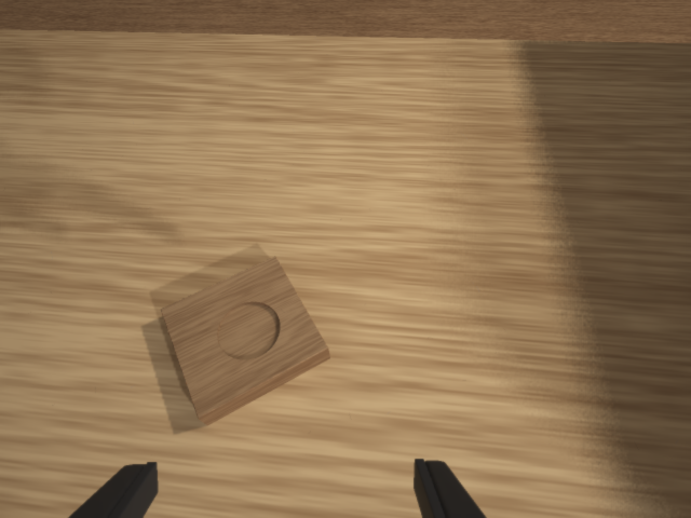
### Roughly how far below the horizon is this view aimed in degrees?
Approx. 56 degrees

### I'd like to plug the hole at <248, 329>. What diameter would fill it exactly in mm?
Approx. 38 mm

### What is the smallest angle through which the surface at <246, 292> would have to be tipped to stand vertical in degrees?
Approx. 90 degrees

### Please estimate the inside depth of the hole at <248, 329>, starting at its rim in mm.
Approx. 3 mm

